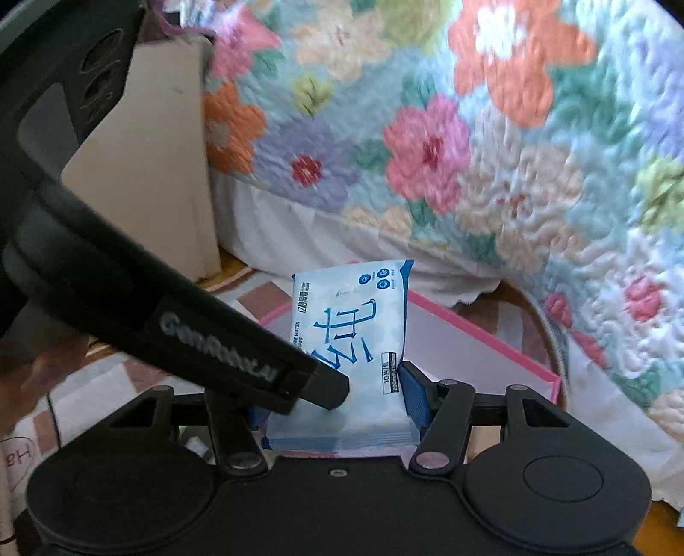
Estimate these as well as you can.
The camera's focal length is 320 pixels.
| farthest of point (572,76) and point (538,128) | Point (538,128). |
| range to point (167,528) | 3.4 cm. |
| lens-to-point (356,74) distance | 35.3 cm. |
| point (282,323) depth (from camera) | 31.8 cm. |
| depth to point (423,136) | 35.5 cm. |
